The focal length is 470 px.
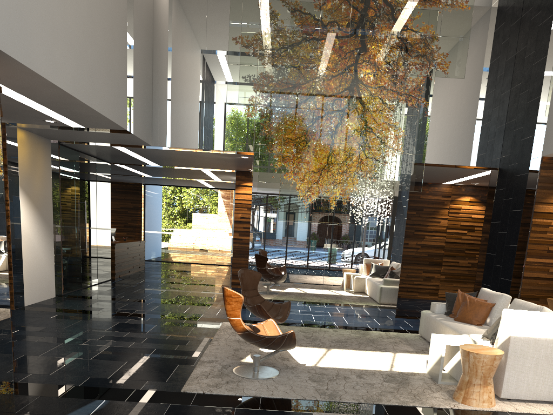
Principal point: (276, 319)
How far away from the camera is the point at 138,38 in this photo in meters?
7.12

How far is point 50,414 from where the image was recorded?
3.62 metres

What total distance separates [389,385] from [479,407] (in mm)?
875

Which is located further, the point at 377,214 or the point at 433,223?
the point at 433,223

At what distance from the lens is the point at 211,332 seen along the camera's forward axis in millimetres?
6676

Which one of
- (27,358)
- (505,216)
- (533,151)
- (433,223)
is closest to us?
(27,358)

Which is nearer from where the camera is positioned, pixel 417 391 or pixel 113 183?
pixel 417 391

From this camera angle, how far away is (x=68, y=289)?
9.28m

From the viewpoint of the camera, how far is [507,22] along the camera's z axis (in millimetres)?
7774

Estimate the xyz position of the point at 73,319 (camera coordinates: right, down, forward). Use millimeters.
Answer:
(-3044, -5, 6991)

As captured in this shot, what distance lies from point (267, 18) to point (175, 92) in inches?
79.3

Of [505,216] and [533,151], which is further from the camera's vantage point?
[505,216]

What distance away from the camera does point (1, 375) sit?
13.3 feet

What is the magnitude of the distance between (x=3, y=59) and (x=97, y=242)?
6844mm

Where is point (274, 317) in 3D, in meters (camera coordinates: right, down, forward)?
(-0.03, -0.03, 6.50)

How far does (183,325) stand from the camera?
23.1 ft

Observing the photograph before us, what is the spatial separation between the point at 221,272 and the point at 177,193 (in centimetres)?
413

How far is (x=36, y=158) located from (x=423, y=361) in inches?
274

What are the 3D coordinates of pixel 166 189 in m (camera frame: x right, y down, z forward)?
(-4.07, -4.79, 17.17)

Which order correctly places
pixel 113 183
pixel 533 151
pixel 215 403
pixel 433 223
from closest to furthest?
pixel 215 403 → pixel 533 151 → pixel 433 223 → pixel 113 183

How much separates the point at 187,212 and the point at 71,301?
9.63 meters

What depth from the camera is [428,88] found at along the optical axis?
7.13 m

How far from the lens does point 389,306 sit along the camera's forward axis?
28.6ft
